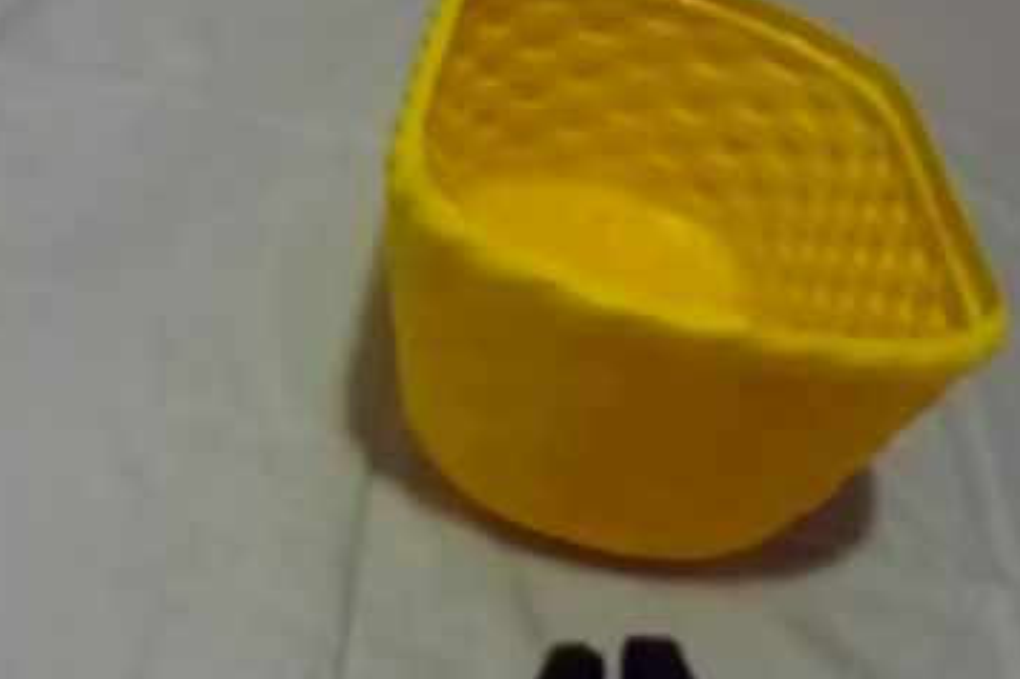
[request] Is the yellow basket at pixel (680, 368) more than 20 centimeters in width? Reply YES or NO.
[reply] NO
